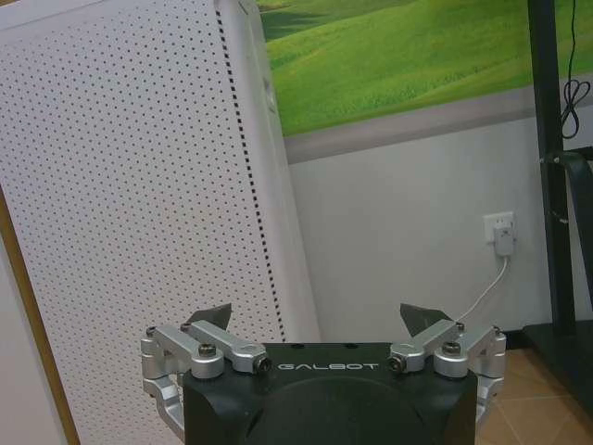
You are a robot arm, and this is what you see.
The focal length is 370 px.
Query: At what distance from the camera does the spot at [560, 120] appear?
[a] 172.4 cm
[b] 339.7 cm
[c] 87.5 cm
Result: [c] 87.5 cm
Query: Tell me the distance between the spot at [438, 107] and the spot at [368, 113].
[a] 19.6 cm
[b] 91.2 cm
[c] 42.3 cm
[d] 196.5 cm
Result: [a] 19.6 cm
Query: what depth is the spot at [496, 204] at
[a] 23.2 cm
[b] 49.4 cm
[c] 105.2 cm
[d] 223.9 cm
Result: [c] 105.2 cm
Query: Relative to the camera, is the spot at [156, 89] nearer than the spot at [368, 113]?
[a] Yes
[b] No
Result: [a] Yes
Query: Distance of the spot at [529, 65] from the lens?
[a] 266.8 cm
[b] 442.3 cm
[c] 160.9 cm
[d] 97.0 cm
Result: [d] 97.0 cm
